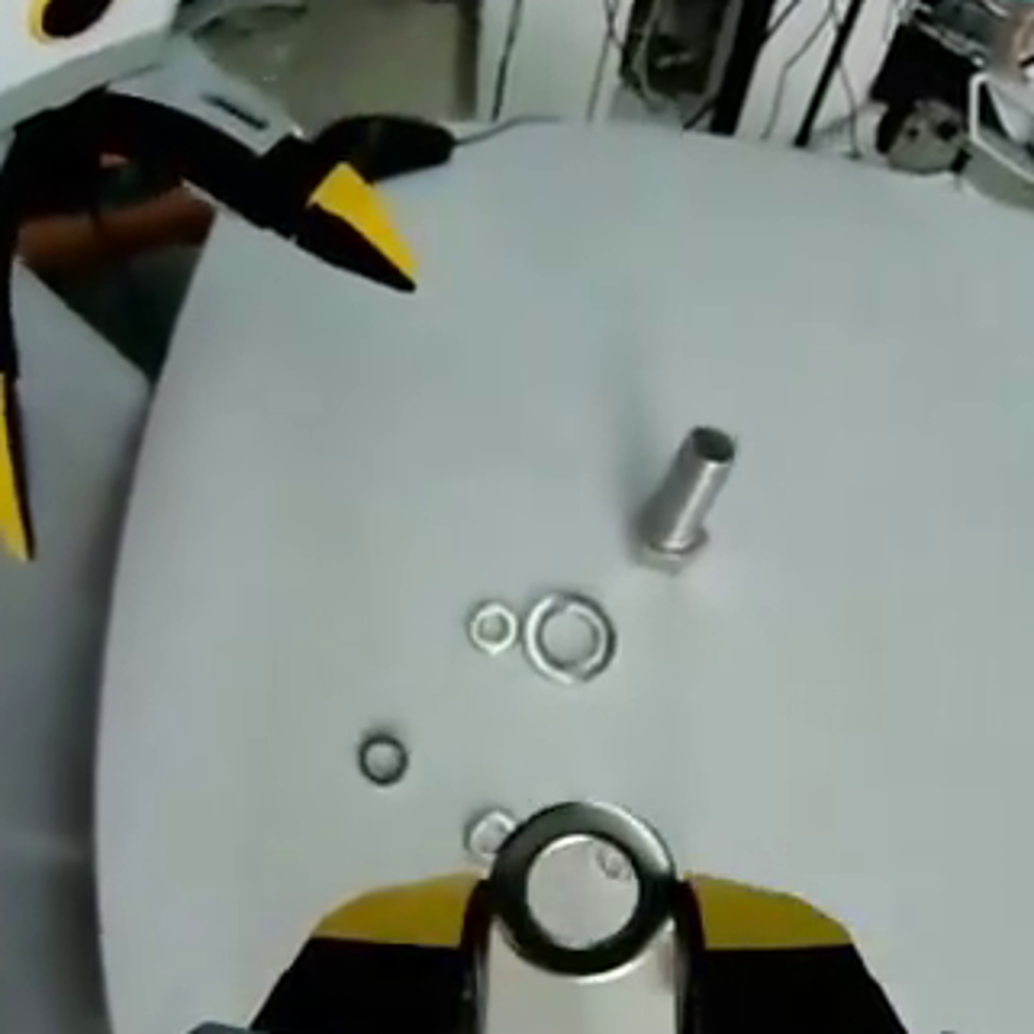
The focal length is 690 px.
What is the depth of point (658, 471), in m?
0.294
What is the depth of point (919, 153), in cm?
162.6
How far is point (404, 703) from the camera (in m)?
0.238
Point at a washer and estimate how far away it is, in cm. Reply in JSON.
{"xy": [562, 603], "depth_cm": 26.2}
